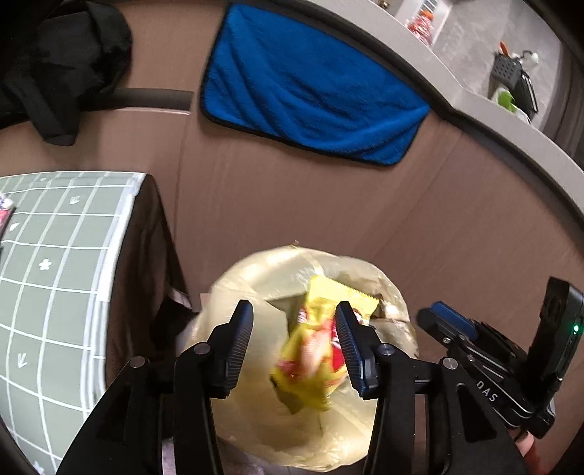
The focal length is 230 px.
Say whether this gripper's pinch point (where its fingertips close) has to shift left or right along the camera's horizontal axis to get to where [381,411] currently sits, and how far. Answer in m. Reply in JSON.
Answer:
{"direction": "right", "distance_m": 0.026}

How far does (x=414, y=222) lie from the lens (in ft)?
1.308

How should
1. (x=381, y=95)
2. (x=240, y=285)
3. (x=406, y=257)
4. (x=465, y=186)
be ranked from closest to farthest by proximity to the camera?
1. (x=240, y=285)
2. (x=381, y=95)
3. (x=465, y=186)
4. (x=406, y=257)

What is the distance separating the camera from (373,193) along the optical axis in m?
0.427

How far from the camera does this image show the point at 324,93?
0.249 meters

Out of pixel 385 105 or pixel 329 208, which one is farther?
pixel 329 208

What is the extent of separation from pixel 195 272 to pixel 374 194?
40.7 centimetres

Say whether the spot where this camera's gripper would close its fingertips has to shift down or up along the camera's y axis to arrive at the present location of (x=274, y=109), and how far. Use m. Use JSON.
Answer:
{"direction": "up", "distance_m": 0.212}

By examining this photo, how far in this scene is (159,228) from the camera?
286 mm

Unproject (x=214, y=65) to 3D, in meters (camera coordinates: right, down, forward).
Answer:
(-0.090, -0.210, 0.185)

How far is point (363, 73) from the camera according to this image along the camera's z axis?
0.233 metres

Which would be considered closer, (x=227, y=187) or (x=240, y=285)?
(x=240, y=285)

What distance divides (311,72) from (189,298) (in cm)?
50.8

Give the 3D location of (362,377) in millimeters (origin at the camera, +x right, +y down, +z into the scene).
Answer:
(25, 46, 67)

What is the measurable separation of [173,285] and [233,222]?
17.8 centimetres

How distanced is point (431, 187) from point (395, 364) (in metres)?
0.405

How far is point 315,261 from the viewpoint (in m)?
0.237

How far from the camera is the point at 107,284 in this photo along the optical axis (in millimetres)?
142

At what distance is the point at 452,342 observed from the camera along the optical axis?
13.3cm

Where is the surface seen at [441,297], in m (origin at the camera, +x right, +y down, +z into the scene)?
(0.268, 0.090, 0.335)

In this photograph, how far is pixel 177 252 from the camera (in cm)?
39.0

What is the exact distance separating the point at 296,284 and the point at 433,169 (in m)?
0.358

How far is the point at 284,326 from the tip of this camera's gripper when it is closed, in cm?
5.3

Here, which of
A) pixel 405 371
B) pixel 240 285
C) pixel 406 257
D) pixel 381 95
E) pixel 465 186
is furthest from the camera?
pixel 406 257

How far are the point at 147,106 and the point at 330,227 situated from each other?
1.316 ft

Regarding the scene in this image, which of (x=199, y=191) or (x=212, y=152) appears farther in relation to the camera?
(x=199, y=191)

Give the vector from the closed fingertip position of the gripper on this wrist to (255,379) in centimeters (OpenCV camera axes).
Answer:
(-2.6, 5.9, 0.8)
